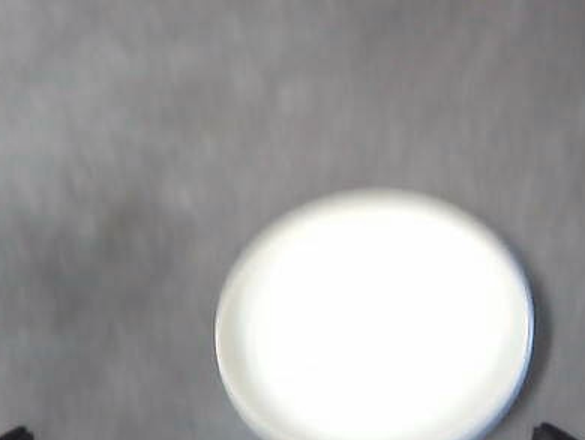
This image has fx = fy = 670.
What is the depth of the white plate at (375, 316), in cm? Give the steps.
Physical span ≈ 21.5 cm
Edges: (216, 332), (531, 332)
Span in pixels = 531 − 216 = 315 px
Distance from the camera = focal length × physical span / span in pixels = 670 × 21.5 / 315 = 45.7 cm
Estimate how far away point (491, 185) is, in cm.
51.6
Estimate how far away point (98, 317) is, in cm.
54.9
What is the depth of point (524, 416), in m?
0.422
